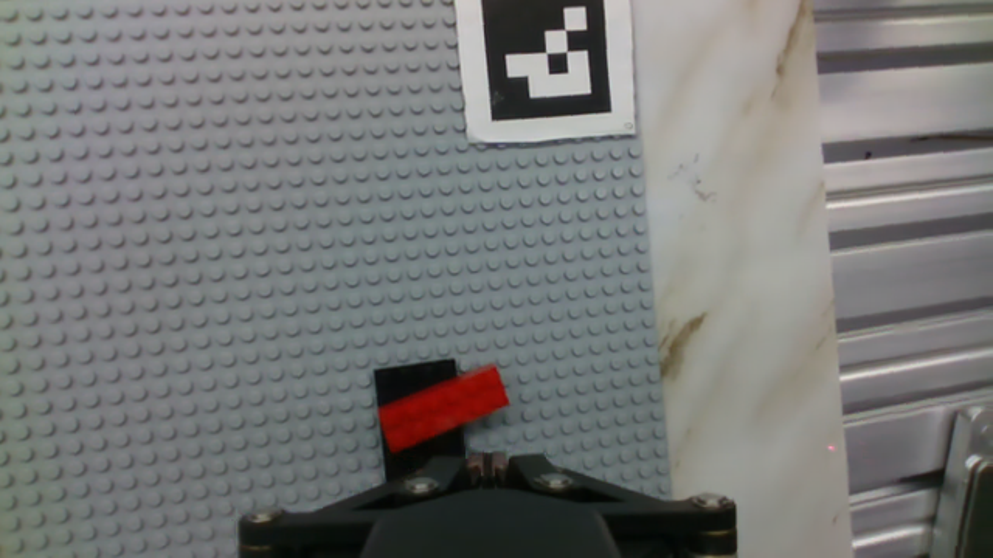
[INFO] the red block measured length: 5cm.
